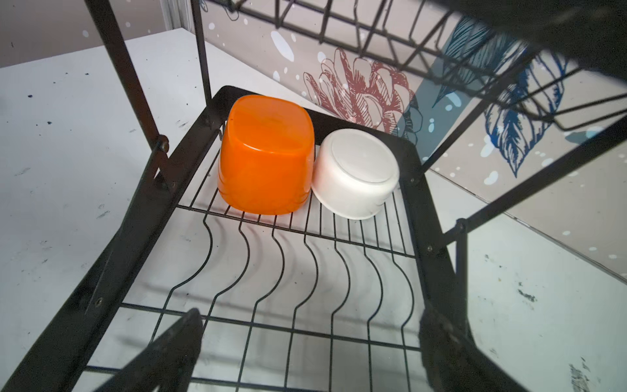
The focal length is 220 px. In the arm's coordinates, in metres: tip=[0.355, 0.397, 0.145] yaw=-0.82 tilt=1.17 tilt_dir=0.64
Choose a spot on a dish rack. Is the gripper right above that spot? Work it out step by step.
Dish rack: pixel (419, 217)
Spot straight below the gripper: (270, 353)
Gap right in the image ≈ 0.166 m
Gap up in the image ≈ 0.131 m
Image right, in the arm's axes = (cos(yaw), sin(yaw)) = (cos(-0.82), sin(-0.82)) = (0.682, -0.731)
Image up, in the arm's axes = (-sin(yaw), cos(yaw)) = (0.731, 0.682)
Move = gap right · image right + gap up · image up = 0.166 · (0.682, -0.731) + 0.131 · (0.731, 0.682) = (0.209, -0.032) m
Goal = tip + move = (0.355, 0.397) + (0.209, -0.032) = (0.564, 0.365) m
Distance to move = √(0.209² + (-0.032)²) = 0.211 m
Lined up (within 0.02 m)? 0.211 ≥ 0.02, so no
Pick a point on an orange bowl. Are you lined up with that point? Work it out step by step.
Orange bowl: pixel (266, 159)
Spot straight below the gripper: (270, 353)
Gap right in the image ≈ -0.029 m
Gap up in the image ≈ 0.129 m
Image right, in the arm's axes = (cos(yaw), sin(yaw)) = (cos(-0.82), sin(-0.82)) = (0.682, -0.731)
Image up, in the arm's axes = (-sin(yaw), cos(yaw)) = (0.731, 0.682)
Move = gap right · image right + gap up · image up = -0.029 · (0.682, -0.731) + 0.129 · (0.731, 0.682) = (0.075, 0.109) m
Goal = tip + move = (0.355, 0.397) + (0.075, 0.109) = (0.430, 0.506) m
Distance to move = √(0.075² + 0.109²) = 0.132 m
Lined up (within 0.02 m)? 0.132 ≥ 0.02, so no
